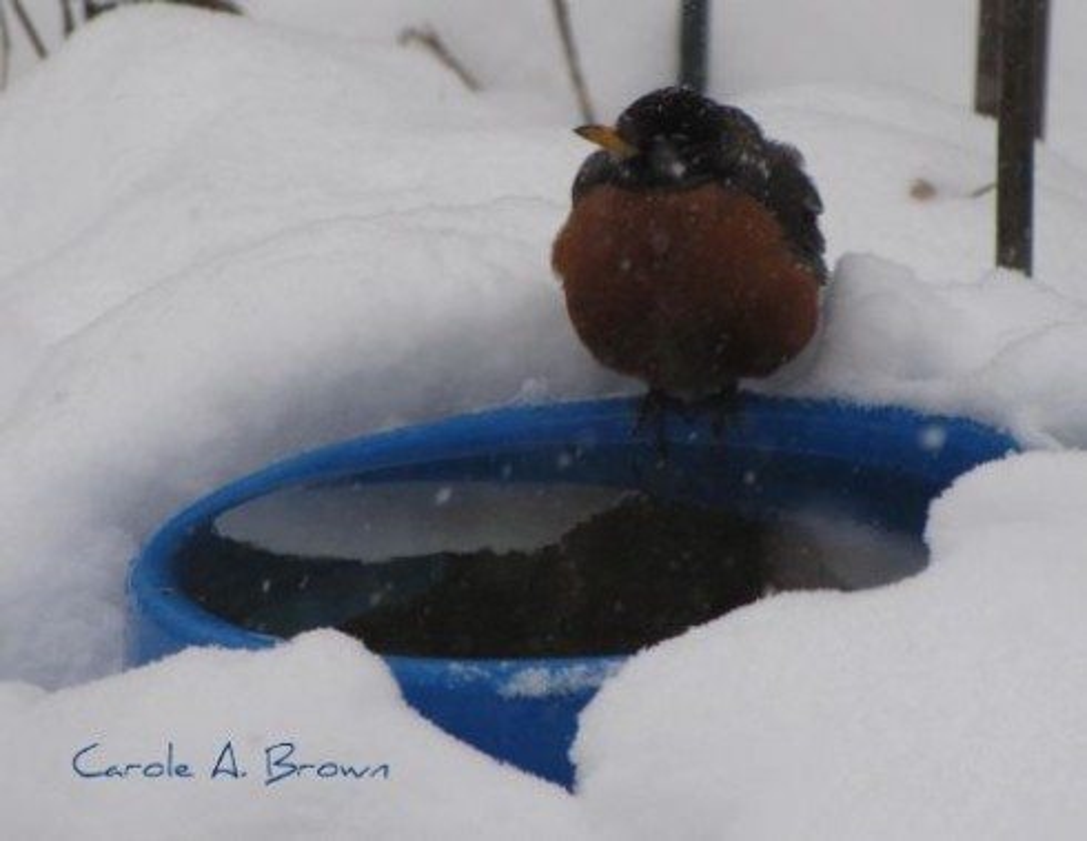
Input: distance from camera to the thin twig seen at x=440, y=52? (Unit: cm) No need to be exact. Just the number.
Output: 151
Input: Judging from the image, how far is the thin twig seen at x=440, y=52 from the blue bird bath seen at x=562, y=456? (Unit: cm) No need to be exact. Just the number.
Output: 59
Input: Give the range difference of the point at x=107, y=617 relative to the point at x=491, y=686. (Unit: cm) No need to be exact. Just the number.
Output: 15
